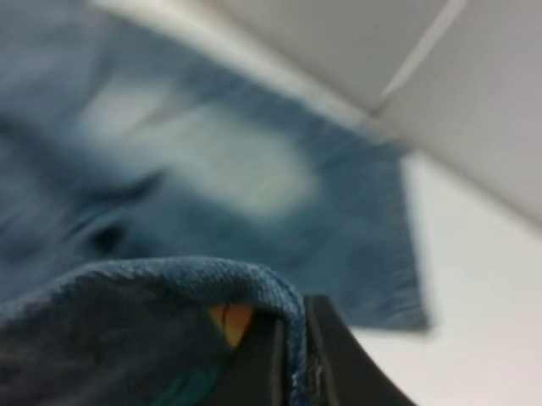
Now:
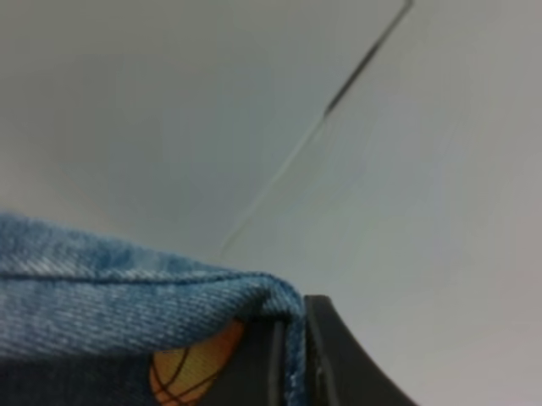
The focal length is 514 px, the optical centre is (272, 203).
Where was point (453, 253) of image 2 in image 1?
out of view
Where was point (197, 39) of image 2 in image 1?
out of view
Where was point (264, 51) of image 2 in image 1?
out of view
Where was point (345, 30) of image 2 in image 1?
out of view
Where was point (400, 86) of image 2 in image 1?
out of view
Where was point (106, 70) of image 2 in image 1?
out of view
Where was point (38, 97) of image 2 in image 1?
out of view
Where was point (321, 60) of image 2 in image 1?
out of view
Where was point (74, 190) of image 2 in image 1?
[288, 35]
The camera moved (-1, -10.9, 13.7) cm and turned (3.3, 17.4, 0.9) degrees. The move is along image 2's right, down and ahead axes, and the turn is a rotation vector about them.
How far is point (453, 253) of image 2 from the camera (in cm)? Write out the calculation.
Same point in image 1: out of view, so can't triangulate
Estimated depth ≈ 32.5 cm
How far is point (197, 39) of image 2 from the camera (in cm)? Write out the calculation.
Same point in image 1: out of view, so can't triangulate
Estimated depth ≈ 27.3 cm
